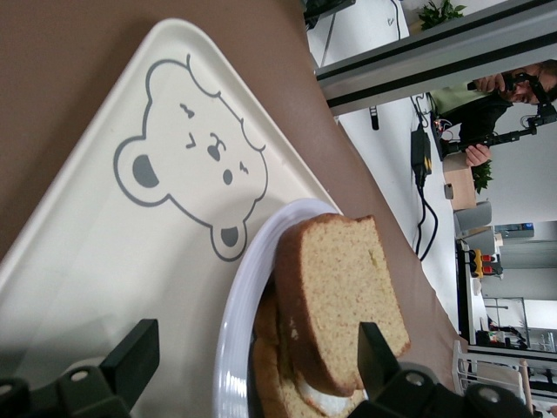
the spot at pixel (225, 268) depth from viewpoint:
21 centimeters
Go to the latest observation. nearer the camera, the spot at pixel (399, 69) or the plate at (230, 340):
the plate at (230, 340)
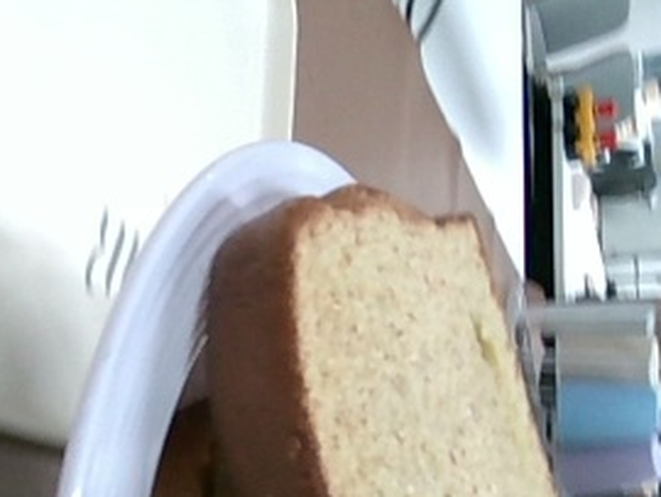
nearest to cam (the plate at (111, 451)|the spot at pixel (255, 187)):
the plate at (111, 451)
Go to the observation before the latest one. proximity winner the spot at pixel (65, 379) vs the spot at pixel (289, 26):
the spot at pixel (65, 379)
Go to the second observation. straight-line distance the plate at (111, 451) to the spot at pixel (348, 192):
8 centimeters
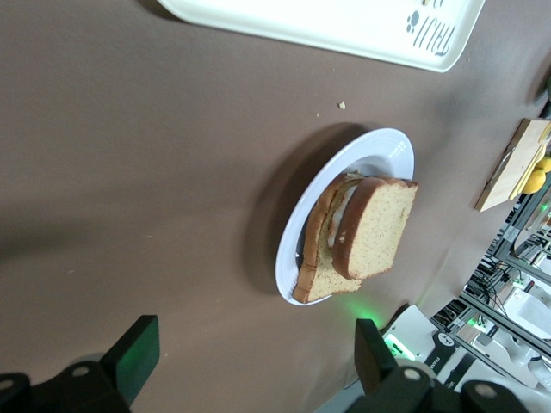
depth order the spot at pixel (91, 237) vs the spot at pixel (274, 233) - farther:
the spot at pixel (274, 233)
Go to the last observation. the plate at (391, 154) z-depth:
35 centimeters
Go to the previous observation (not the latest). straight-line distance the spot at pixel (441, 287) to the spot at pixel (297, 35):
34 centimeters
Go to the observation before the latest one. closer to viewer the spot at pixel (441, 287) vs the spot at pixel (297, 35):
the spot at pixel (441, 287)
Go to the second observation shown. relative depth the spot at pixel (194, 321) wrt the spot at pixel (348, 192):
-3 centimeters
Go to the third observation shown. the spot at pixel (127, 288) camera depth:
25 centimeters
